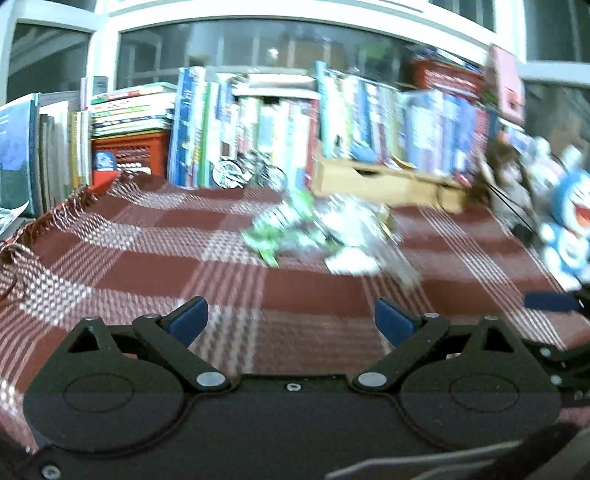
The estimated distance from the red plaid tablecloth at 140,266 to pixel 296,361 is 0.224 metres.
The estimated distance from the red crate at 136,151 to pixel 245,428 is 0.689 metres.
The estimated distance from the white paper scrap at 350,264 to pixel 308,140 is 0.393 metres.
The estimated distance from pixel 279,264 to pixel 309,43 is 0.785 metres.
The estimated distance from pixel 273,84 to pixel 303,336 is 0.580 metres.
